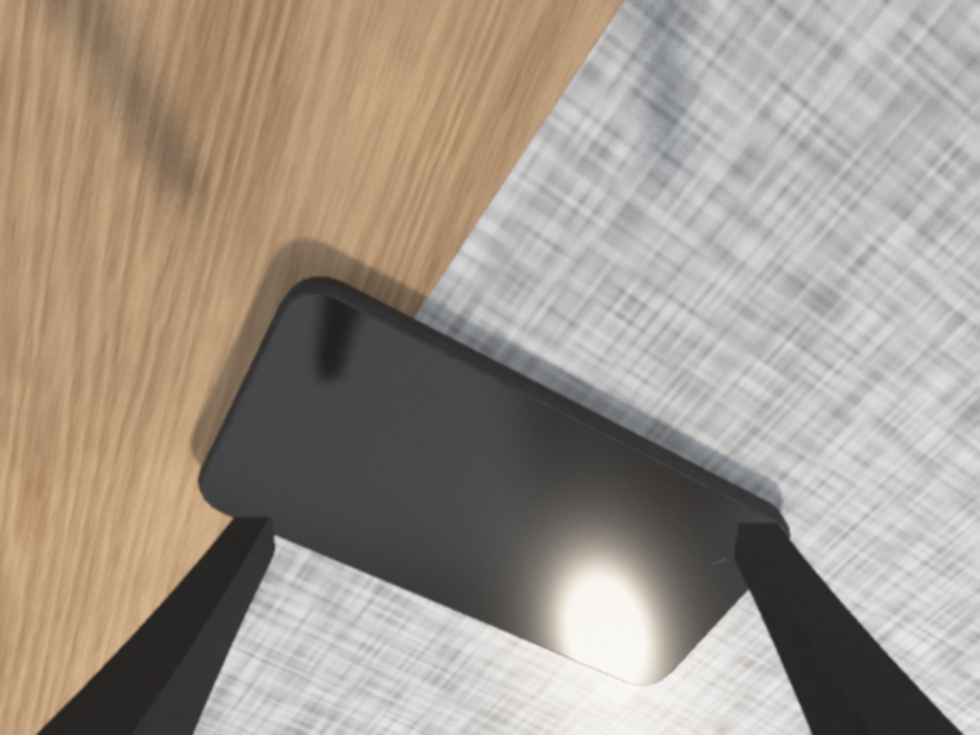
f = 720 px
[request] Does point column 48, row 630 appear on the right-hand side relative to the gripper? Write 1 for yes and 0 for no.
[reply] 0
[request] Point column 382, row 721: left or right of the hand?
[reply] My answer: left.
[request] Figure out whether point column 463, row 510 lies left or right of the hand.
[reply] Should be left.
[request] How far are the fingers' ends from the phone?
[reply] That's about 4.4 centimetres.
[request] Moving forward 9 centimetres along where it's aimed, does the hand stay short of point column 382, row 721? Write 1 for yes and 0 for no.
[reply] 0
